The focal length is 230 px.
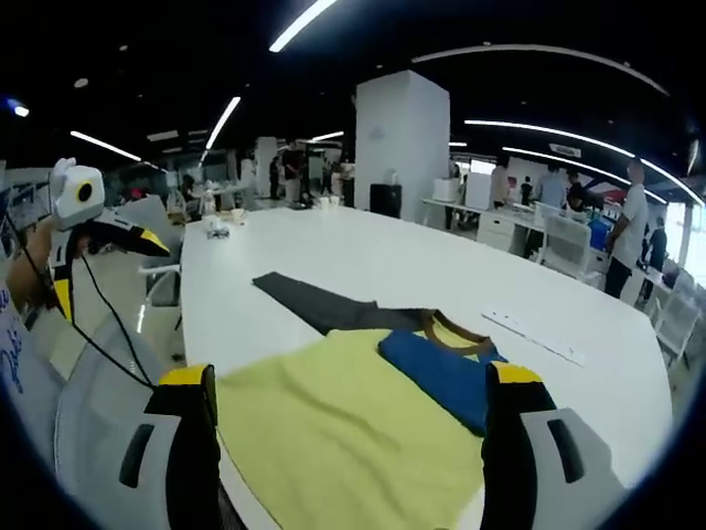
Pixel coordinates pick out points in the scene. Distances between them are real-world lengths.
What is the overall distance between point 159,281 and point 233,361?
1191mm

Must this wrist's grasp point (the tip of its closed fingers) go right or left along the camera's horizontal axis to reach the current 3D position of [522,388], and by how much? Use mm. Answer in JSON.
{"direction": "right", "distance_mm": 62}

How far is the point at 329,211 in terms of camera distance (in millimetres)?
1585

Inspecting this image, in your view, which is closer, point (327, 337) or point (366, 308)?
point (327, 337)

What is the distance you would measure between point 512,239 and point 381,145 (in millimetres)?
2069

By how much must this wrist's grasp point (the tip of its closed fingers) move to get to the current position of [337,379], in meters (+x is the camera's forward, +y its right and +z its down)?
(0.187, -0.030, 0.112)

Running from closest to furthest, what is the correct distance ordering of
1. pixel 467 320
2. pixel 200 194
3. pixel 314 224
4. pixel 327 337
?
pixel 327 337 → pixel 467 320 → pixel 314 224 → pixel 200 194

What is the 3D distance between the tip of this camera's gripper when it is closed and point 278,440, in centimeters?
20.4

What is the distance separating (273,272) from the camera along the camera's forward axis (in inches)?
26.11

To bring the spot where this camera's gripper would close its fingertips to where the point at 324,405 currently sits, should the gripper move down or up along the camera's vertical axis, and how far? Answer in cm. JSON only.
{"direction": "down", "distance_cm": 13.0}

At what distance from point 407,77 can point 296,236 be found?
2.802 meters

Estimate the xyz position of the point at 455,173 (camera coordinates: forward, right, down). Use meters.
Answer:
(3.331, 1.724, -1.496)

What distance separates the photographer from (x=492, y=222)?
1999mm

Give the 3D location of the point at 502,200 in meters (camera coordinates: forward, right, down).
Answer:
(2.733, 2.192, -0.933)

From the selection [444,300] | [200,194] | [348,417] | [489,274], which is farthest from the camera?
[200,194]

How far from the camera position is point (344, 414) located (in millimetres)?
257

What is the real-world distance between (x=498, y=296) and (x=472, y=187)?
2056 mm

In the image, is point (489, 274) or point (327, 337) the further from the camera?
point (489, 274)

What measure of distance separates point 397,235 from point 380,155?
2.347 meters

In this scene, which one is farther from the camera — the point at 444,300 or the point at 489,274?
the point at 489,274

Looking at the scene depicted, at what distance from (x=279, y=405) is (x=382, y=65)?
3.452 m

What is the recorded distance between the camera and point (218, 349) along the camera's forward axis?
0.355 metres

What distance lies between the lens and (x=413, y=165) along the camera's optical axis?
8.997 feet

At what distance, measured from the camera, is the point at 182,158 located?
194.55 inches

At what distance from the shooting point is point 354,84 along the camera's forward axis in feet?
9.842

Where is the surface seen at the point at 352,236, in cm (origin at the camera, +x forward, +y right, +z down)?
(100.4, 1.3, -12.4)

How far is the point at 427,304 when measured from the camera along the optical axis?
0.523 meters
